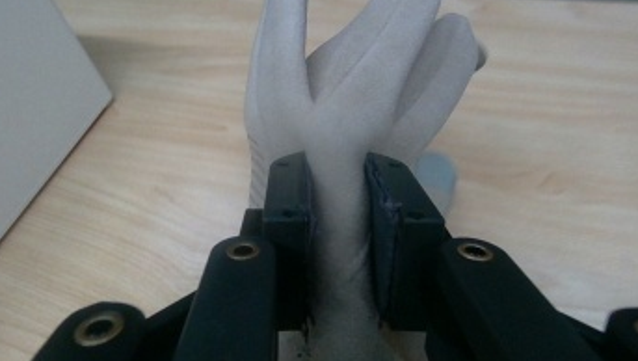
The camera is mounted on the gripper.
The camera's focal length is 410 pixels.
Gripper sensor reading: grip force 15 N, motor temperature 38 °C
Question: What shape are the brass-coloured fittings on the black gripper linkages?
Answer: Round, like rings

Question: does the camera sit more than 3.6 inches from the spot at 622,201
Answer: Yep

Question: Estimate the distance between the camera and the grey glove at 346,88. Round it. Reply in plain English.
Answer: Roughly 4 inches.

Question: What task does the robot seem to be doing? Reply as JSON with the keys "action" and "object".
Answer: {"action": "grasping", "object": "grey glove"}

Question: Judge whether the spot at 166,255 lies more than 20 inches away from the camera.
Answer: Nope

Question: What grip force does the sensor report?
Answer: 15 N

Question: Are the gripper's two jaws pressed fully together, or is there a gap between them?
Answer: There is a gap between the two jaws, with pale fabric in it.

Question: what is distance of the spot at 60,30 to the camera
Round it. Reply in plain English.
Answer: Somewhere near 10 inches.

